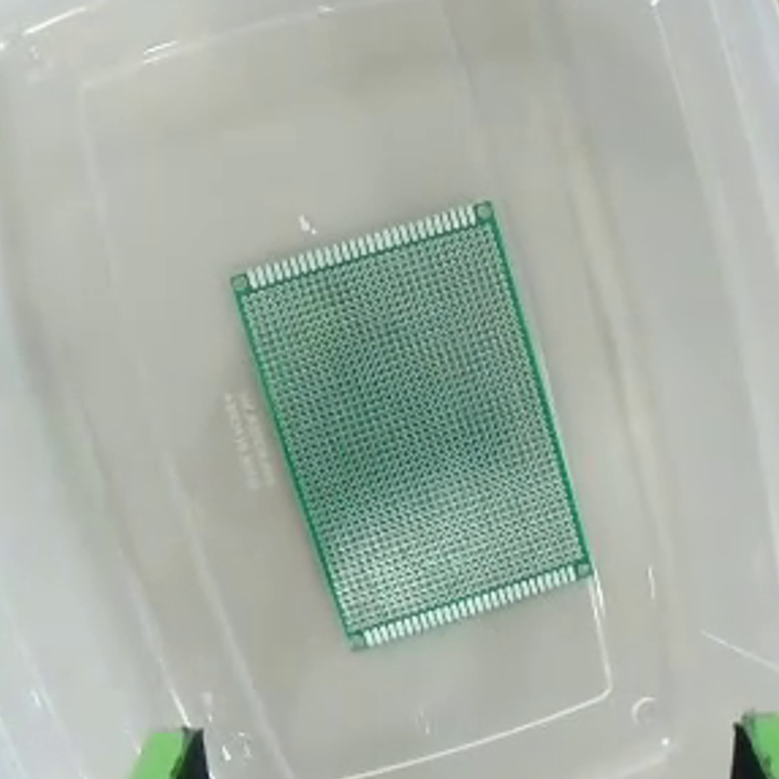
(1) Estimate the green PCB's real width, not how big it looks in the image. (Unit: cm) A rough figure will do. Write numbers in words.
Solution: Eight centimetres.
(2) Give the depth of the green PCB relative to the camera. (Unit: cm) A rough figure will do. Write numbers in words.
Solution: Twenty-nine centimetres.
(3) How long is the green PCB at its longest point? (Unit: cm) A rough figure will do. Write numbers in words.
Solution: Twelve centimetres.
